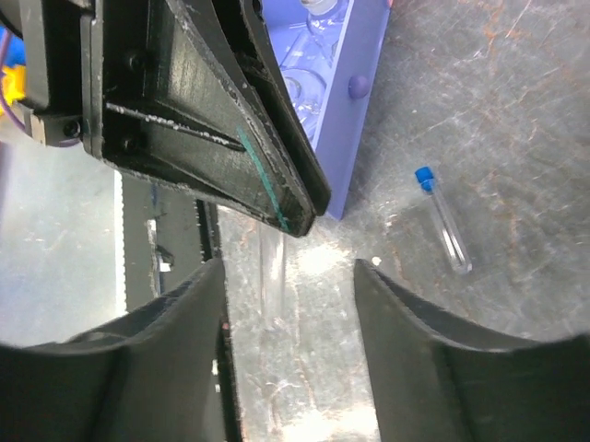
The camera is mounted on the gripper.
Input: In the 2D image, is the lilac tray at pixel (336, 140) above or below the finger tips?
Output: above
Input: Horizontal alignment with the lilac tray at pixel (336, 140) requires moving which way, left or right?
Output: right
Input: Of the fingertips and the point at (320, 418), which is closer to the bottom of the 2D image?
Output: the point at (320, 418)
